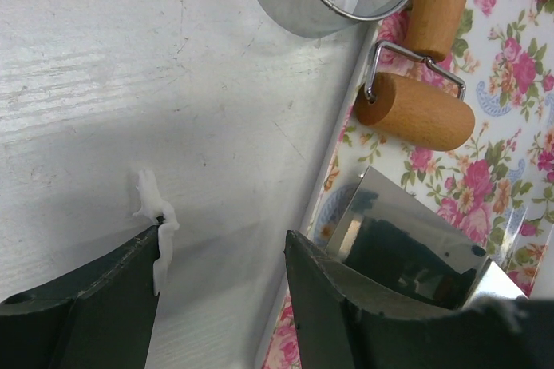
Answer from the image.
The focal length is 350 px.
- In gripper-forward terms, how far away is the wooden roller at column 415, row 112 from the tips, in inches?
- 2 inches
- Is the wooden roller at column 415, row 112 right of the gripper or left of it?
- Right
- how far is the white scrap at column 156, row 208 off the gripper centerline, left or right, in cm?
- Left by 3 centimeters
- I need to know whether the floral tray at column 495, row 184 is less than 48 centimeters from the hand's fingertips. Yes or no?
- Yes
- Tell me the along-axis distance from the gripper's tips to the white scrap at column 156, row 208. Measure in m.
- 0.01 meters
